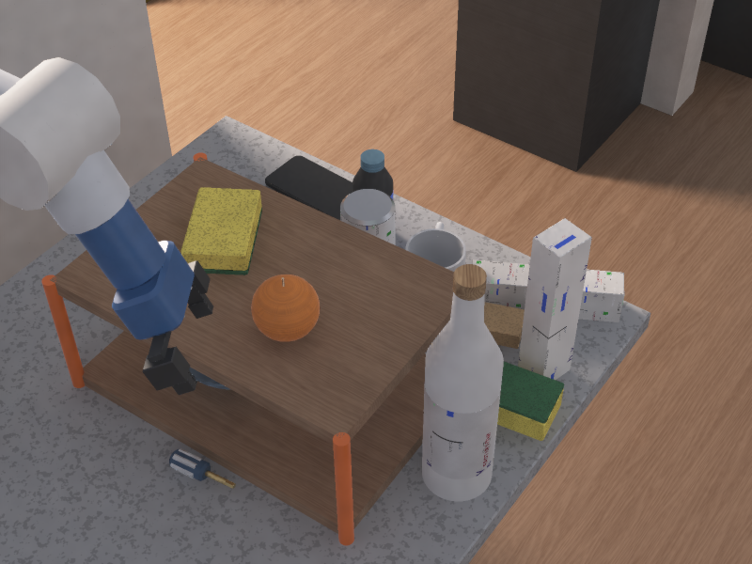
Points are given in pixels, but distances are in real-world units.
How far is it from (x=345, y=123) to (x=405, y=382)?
1.444 meters

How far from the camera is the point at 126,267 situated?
86.6 centimetres

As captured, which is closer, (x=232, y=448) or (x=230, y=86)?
(x=232, y=448)

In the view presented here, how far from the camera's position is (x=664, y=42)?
258.7 cm

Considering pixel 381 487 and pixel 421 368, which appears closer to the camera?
pixel 381 487

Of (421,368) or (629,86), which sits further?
(629,86)

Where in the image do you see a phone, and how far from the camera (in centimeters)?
(310, 185), 159.0 centimeters

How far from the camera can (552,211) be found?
8.096ft

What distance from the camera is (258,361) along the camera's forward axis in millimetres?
1153

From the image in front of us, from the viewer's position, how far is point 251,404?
1309 millimetres

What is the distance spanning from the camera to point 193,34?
2956 millimetres

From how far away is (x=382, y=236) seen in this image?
1.388 meters

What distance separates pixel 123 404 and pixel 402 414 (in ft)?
1.044

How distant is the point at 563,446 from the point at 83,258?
1055 millimetres

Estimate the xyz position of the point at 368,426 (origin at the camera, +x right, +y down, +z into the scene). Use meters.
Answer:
(-0.009, 0.160, 1.286)

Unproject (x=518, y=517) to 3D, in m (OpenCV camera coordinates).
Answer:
(0.237, 0.391, 1.930)

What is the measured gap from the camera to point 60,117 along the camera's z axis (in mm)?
791

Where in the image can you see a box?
[554,299]

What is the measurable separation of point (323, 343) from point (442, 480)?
196 mm
